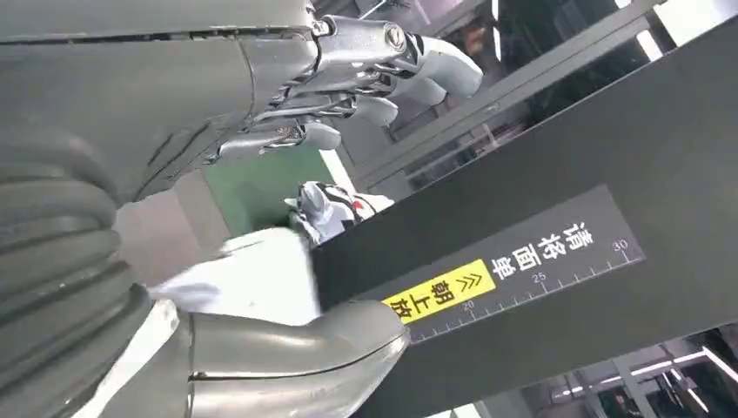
Q1. Which sits in front relative to the camera, point (x=238, y=167) or point (x=174, y=196)?
A1. point (x=174, y=196)

Q2. Judging from the image, how far is point (x=174, y=196) from point (x=238, y=167) in inches? Digits only.
A2. 5.1

